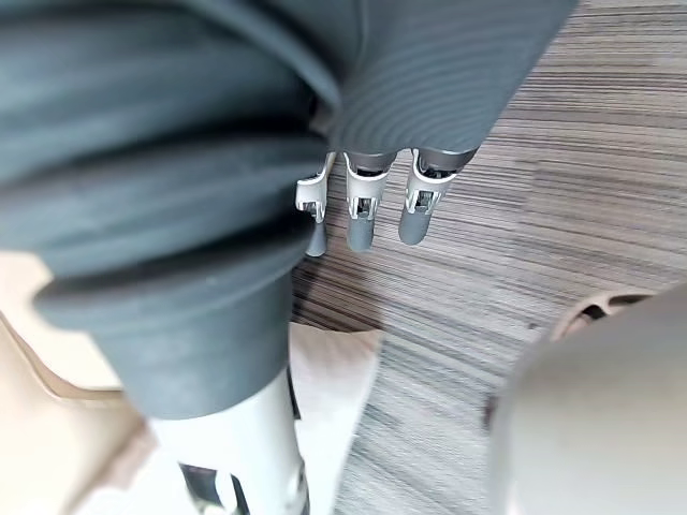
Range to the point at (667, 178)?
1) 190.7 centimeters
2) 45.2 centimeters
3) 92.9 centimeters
2
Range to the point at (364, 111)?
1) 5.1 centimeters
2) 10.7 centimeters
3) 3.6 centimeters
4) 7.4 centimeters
4
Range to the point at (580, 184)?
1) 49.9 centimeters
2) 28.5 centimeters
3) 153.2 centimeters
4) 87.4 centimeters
1
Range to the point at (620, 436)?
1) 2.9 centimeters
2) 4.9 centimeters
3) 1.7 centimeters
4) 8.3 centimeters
4
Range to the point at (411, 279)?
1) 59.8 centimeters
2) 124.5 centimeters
1
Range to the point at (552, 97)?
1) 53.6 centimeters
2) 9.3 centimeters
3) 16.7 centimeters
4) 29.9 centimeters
1
